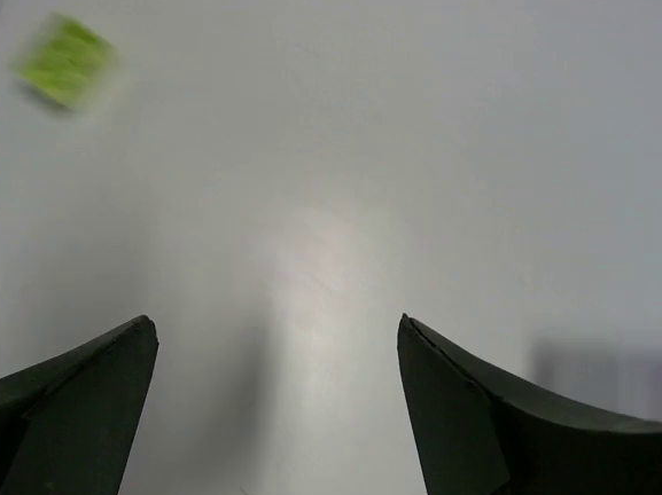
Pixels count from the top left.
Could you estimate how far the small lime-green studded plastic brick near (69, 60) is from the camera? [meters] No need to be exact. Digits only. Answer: 0.26
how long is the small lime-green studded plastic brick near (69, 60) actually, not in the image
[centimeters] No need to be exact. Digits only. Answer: 5
